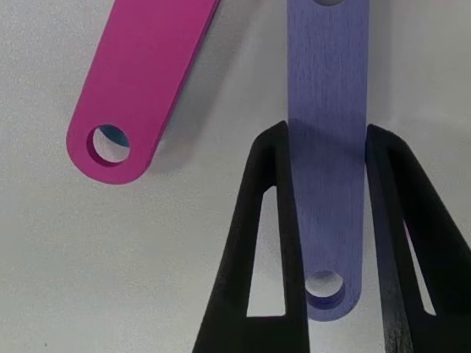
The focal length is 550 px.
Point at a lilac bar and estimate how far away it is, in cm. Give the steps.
Pixel: (328, 77)
Edges: (288, 129), (366, 131)
Size in the image = √((366 − 288)² + (131 − 129)²) = 78 px
Physical size ≈ 1.7 cm
Distance from the camera = focal length × physical size ÷ size in the image = 550 × 1.7 ÷ 78 = 12.0 cm
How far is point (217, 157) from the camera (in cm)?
13.6
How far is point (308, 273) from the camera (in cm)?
12.7
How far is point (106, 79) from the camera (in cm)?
12.2
